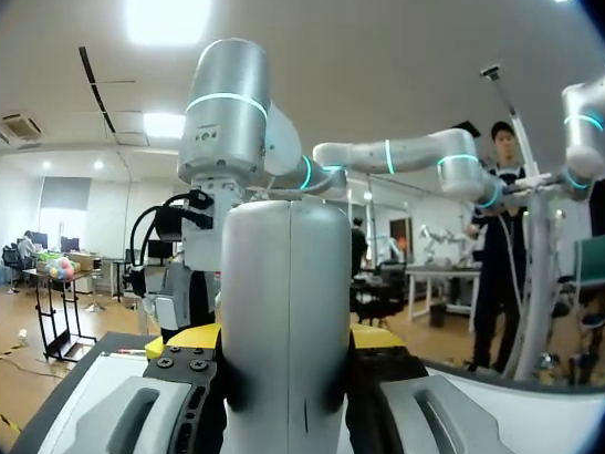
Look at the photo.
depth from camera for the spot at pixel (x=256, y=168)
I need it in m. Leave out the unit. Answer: 0.23
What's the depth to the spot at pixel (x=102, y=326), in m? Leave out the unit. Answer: 1.87
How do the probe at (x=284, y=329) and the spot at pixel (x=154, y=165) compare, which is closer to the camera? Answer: probe at (x=284, y=329)
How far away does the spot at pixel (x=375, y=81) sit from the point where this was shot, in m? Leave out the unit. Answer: 2.00
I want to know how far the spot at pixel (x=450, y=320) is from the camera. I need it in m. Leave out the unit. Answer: 2.66
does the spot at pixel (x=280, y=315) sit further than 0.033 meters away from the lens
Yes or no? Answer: yes
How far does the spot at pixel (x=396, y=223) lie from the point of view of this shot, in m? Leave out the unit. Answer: 5.05
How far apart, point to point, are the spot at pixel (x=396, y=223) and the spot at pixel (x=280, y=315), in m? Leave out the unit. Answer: 5.42
